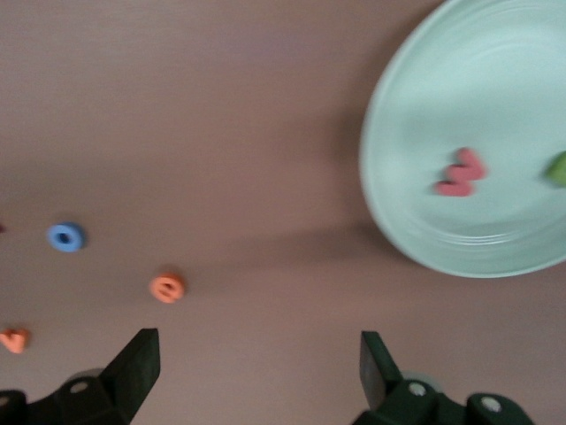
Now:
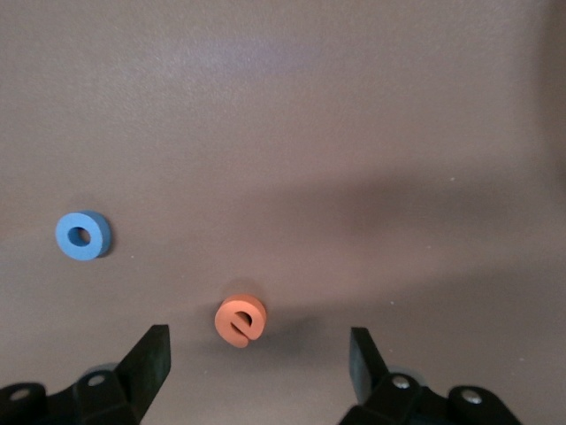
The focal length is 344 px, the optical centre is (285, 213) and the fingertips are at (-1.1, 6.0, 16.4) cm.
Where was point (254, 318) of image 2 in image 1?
[175, 287]
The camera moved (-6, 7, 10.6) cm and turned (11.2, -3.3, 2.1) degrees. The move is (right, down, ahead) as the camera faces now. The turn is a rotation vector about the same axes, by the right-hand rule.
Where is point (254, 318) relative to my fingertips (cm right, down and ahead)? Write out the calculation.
In image 1: (175, 287)
Lens distortion: small
Corrected for the turn = (175, 287) rotated by (-11.2, 3.3, -2.1) degrees = (194, 363)
Parallax in x = 194 - 254 = -60 px
Pixels from centre = 194 - 285 = -91 px
Depth = (focal length * move right - pixels from centre * move ahead) / parallax = (344 * (-6) - (-91) * 10.6) / (-60) = (-2064 - (-964.6)) / (-60) = -1099.4 / (-60) = 18.3 cm
Right of the camera = (x - centre x) * depth / focal length = (254 - 285) * 18.3 / 344 = -1.6 cm
Down from the camera = (y - centre y) * depth / focal length = (318 - 213) * 18.3 / 344 = 5.6 cm
Offset = (right, down, depth) - fingertips = (-1.6, 5.6, 18.3) - (-1.1, 6.0, 16.4) = (-0.5, -0.4, 1.9) cm
If I closed now, would that point be between the fingertips? no
